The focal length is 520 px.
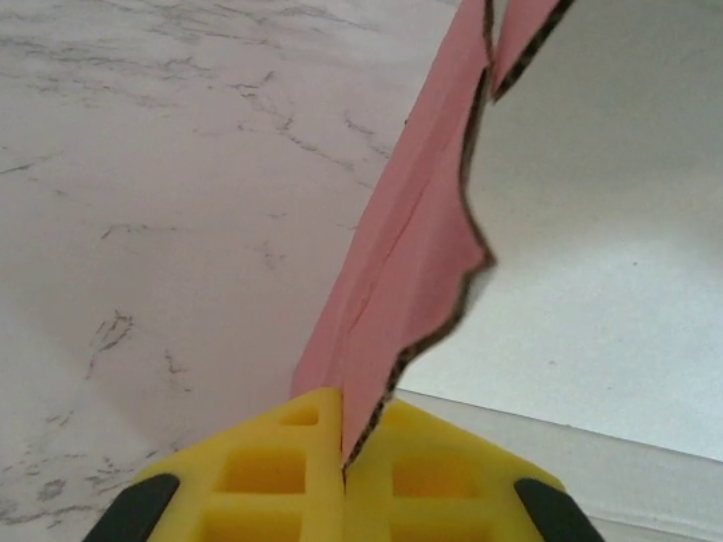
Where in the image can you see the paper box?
[409,262]

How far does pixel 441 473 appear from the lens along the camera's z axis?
0.072 meters

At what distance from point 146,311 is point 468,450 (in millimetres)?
117

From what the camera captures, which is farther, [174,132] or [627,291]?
[174,132]

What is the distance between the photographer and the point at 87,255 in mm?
160

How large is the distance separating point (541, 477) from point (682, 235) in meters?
0.077

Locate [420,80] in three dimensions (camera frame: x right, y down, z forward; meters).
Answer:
(0.034, -0.110, 0.302)

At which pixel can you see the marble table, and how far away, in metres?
(115,142), 0.192 metres

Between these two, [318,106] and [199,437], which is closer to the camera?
[199,437]

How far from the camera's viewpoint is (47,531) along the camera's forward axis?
0.115 m

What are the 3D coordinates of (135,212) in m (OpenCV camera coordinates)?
(-0.078, -0.020, 0.176)

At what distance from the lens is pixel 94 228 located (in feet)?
0.546

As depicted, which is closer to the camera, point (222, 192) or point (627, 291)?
point (627, 291)

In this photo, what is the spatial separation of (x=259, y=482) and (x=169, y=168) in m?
0.150

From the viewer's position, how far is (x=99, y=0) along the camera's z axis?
24.1cm

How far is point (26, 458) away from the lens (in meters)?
0.122

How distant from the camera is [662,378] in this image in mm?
155

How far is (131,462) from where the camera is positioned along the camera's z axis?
0.130m

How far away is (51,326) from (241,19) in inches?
7.96
